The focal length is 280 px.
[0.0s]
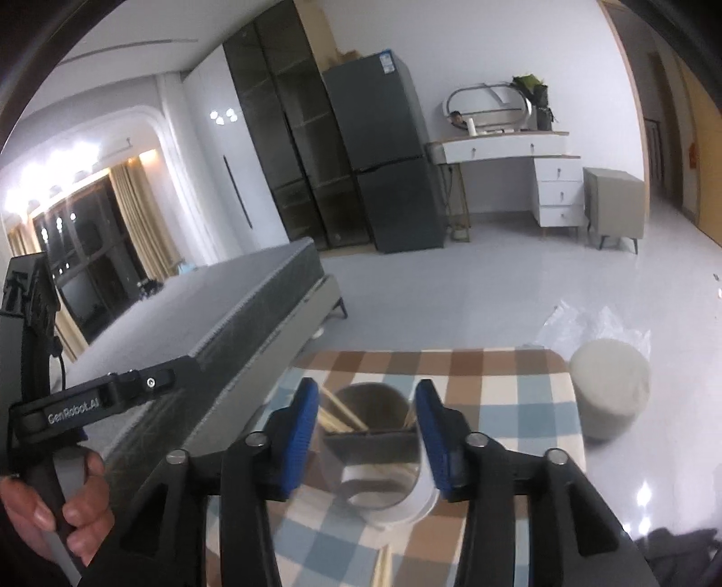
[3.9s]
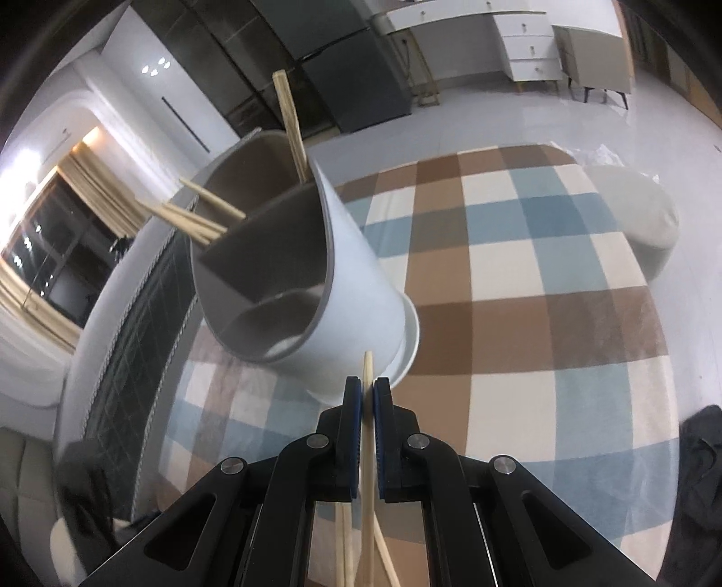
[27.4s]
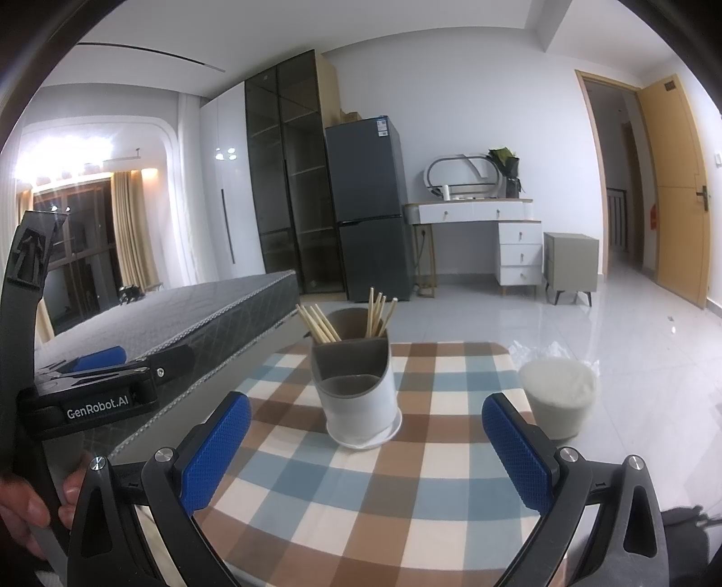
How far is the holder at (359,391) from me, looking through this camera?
Approx. 14in
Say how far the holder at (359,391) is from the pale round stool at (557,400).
Approx. 23in
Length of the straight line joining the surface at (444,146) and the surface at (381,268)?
Approx. 49in
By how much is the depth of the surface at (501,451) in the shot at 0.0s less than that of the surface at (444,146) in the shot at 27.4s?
77in
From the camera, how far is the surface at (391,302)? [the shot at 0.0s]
Approx. 57in
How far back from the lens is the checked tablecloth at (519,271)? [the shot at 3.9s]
Approx. 8in
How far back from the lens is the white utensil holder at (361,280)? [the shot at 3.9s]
Approx. 6in
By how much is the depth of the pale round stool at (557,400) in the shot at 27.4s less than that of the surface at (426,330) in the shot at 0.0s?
24in
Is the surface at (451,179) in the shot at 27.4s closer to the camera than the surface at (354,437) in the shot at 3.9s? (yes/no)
No
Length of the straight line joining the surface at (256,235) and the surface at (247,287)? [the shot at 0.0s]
Approx. 69in
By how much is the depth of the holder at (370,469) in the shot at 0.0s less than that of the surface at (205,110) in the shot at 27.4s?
69in
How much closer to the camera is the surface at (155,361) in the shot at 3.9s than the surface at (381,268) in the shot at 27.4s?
59in
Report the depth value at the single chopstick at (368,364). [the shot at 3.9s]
Approx. 5in
